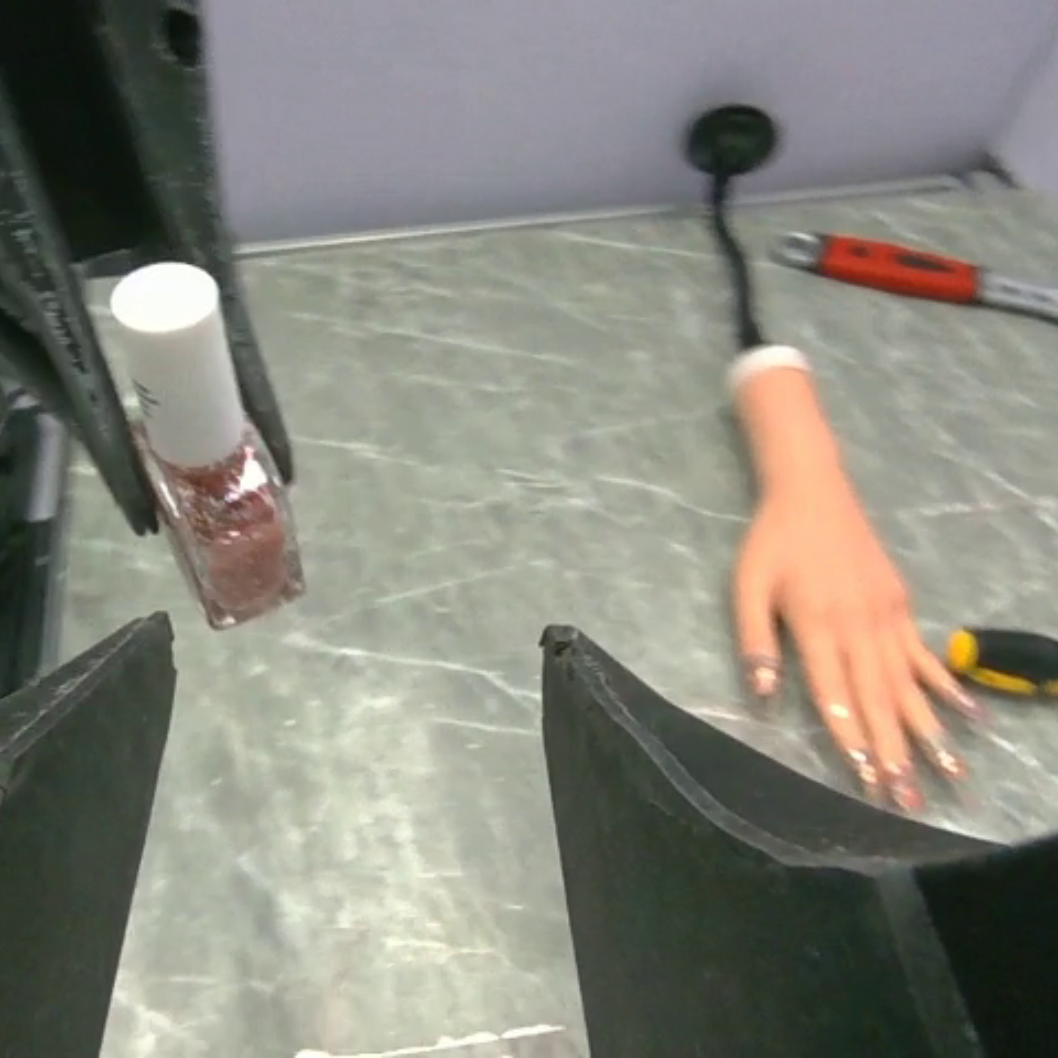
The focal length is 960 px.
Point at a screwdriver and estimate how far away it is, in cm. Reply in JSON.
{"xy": [1017, 662], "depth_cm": 45.1}
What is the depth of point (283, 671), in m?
0.49
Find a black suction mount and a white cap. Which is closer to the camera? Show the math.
Black suction mount: at (732, 131), depth ≈ 67.0 cm
White cap: at (168, 309), depth ≈ 14.0 cm
Compare the depths: 14.0 < 67.0
Closer: white cap
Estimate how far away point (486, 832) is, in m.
0.43
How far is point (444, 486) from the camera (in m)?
0.56
